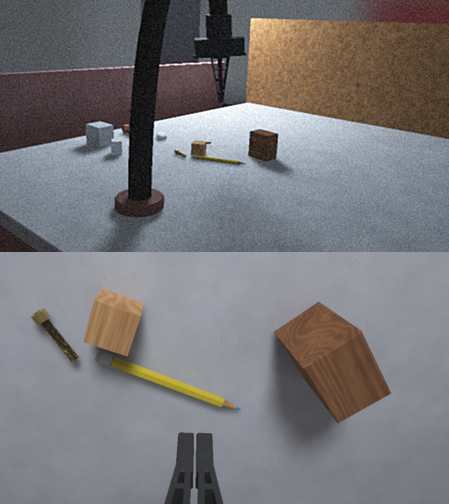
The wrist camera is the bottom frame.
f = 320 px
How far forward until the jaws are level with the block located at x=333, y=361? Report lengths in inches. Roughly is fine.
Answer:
3 inches
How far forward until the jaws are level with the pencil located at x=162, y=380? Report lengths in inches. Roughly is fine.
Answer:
5 inches
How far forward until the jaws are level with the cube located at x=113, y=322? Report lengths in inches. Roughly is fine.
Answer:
4 inches
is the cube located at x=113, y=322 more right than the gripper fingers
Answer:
no
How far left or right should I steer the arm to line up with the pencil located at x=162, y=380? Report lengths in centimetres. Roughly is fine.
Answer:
left 3 centimetres
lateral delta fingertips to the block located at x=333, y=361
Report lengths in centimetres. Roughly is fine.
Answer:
right 9 centimetres
